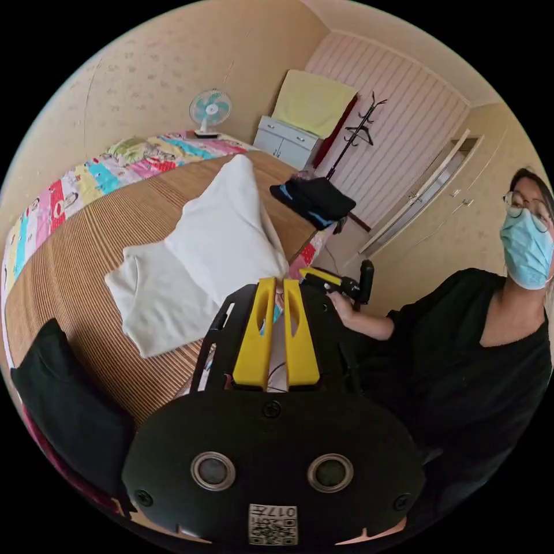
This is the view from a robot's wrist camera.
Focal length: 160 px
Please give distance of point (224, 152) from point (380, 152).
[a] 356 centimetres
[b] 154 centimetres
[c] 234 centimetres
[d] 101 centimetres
c
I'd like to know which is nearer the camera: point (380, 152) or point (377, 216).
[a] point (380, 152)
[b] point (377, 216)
a
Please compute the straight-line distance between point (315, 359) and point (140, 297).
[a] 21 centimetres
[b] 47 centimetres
b
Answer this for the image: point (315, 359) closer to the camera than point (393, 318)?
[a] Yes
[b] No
a
